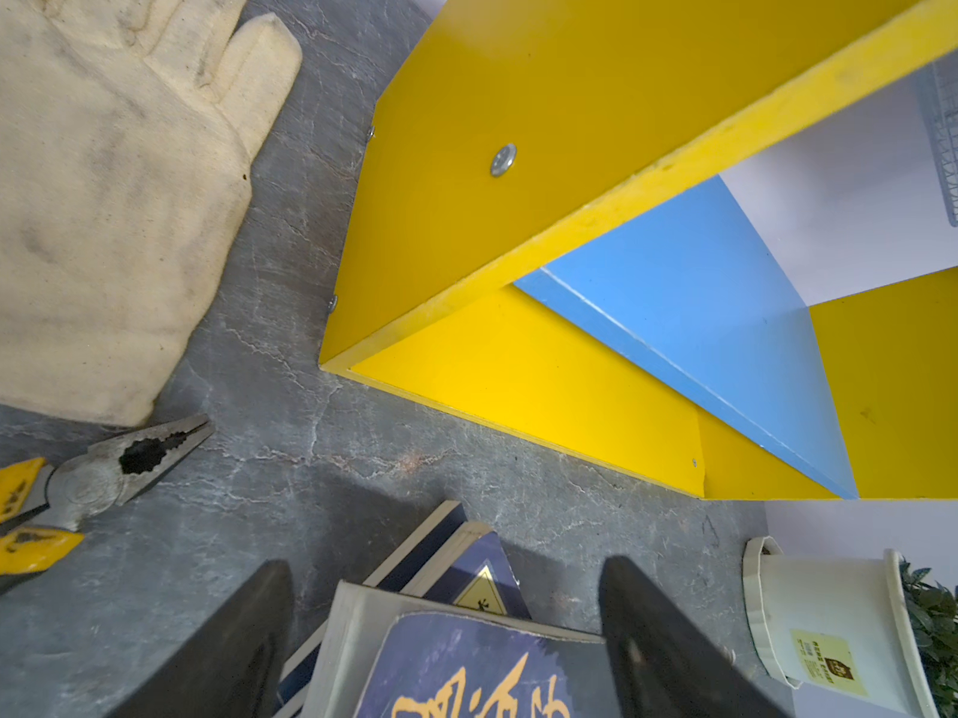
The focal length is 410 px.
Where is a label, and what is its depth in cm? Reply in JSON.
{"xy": [825, 654], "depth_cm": 45.1}
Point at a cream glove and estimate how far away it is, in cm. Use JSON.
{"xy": [63, 128], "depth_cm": 17.0}
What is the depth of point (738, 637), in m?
0.48
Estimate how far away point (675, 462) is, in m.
0.45
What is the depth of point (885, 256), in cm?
53.4
